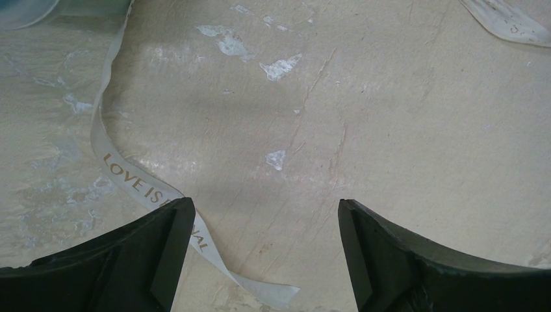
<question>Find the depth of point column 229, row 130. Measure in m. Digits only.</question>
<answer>0.214</answer>
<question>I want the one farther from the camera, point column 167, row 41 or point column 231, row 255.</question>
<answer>point column 231, row 255</answer>
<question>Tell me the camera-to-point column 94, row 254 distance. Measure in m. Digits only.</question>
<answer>0.076</answer>
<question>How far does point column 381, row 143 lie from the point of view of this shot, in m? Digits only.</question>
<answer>0.237</answer>
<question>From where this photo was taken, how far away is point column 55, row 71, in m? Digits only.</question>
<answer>0.183</answer>
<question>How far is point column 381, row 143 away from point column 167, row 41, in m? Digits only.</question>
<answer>0.182</answer>
